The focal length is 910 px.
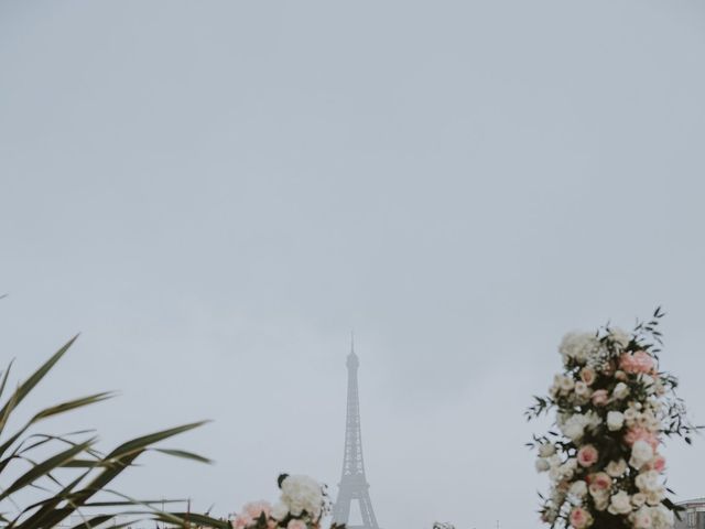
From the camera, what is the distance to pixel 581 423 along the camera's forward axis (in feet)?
12.3

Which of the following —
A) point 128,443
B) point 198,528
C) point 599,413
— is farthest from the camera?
point 198,528

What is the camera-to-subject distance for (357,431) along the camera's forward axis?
57.2 m

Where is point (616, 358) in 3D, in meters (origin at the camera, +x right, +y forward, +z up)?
(1.12, 3.87, -0.40)

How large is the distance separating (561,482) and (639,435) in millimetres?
399

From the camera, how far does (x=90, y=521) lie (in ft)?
11.0

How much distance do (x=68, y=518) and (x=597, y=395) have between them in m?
2.21

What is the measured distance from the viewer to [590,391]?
12.7 ft

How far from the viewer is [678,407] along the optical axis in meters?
3.96

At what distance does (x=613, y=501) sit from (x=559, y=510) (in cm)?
39

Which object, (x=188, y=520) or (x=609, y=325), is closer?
(x=188, y=520)

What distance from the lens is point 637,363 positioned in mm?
3797

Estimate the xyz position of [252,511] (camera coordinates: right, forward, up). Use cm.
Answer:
(-39, 359, -98)

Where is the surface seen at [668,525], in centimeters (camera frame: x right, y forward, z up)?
(127, 364, -104)

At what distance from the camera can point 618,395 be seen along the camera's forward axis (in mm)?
3734

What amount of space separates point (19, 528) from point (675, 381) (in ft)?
8.95

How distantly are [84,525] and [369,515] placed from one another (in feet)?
174

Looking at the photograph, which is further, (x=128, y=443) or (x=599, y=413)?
(x=599, y=413)

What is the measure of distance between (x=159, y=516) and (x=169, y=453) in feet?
0.72

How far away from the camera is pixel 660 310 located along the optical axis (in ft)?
13.1

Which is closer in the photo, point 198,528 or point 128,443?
point 128,443

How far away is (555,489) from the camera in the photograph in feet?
12.8

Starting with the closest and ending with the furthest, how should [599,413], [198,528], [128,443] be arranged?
1. [128,443]
2. [599,413]
3. [198,528]
